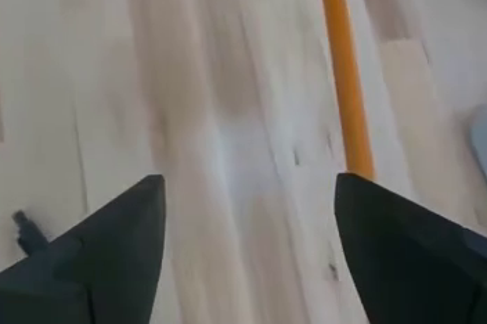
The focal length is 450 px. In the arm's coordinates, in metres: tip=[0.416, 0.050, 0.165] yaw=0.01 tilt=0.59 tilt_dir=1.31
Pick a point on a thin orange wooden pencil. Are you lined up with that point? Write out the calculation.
Thin orange wooden pencil: at (349, 93)
Going straight down, the gripper lands at: (174, 200)
Error right in the image ≈ 0.035 m
Error up in the image ≈ 0.030 m
Image right, in the arm's axes = (cos(yaw), sin(yaw)) = (cos(0.01), sin(0.01)) = (1.000, 0.010)
Image up, in the arm's axes = (-sin(yaw), cos(yaw)) = (-0.010, 1.000)
Move = error right · image right + error up · image up = 0.035 · (1.000, 0.010) + 0.030 · (-0.010, 1.000) = (0.035, 0.030) m
Goal = tip + move = (0.416, 0.050) + (0.035, 0.030) = (0.451, 0.080) m
Distance to move = √(0.035² + 0.030²) = 0.046 m
Lined up (within 0.02 m)? 0.046 ≥ 0.02, so no
